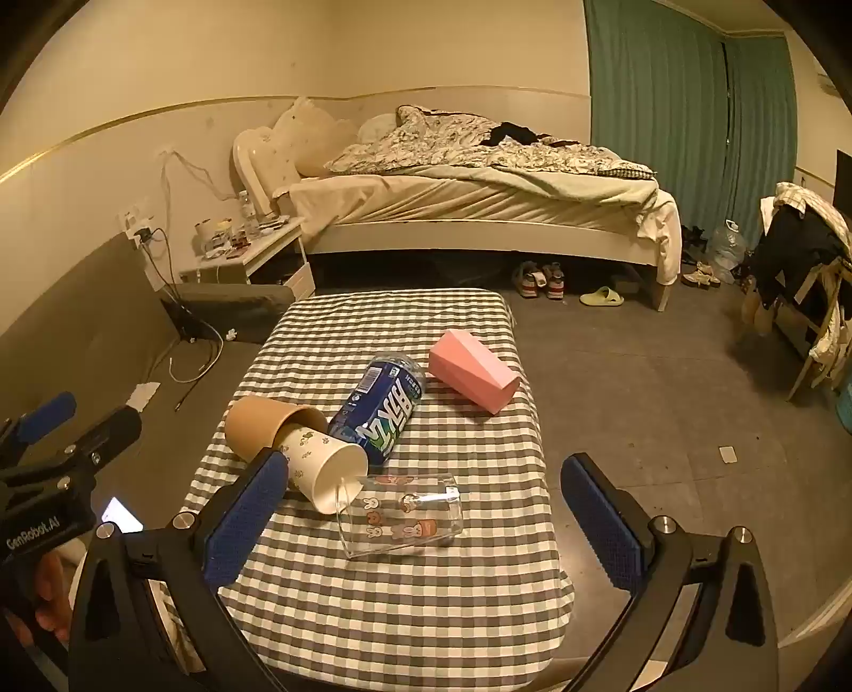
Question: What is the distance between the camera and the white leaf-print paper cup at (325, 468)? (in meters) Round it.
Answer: 0.26 m from the camera.

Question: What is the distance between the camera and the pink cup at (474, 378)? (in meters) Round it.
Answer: 0.35 m from the camera.

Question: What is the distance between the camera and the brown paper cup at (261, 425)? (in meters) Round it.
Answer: 0.27 m from the camera.

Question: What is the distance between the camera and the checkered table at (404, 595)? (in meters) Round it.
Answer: 0.22 m from the camera.

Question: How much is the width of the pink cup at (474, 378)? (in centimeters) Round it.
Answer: 6 cm

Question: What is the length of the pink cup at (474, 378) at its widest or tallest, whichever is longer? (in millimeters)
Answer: It comes to about 106 mm.

